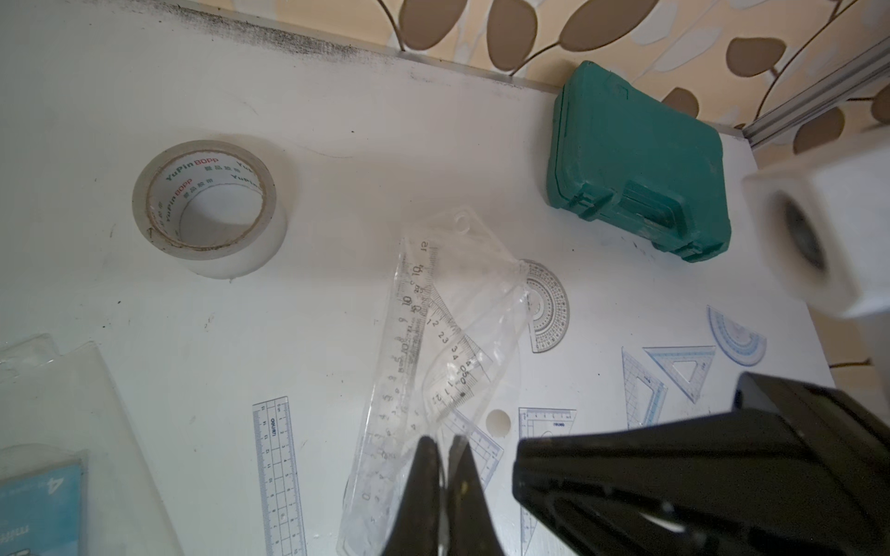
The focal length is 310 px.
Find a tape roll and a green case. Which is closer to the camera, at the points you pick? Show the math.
Tape roll: pixel (208, 213), depth ≈ 28.2 cm
Green case: pixel (635, 170), depth ≈ 37.3 cm
Depths: 28.2 < 37.3
Closer: tape roll
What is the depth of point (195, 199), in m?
0.280
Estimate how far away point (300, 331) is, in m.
0.277
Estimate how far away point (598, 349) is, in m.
0.357
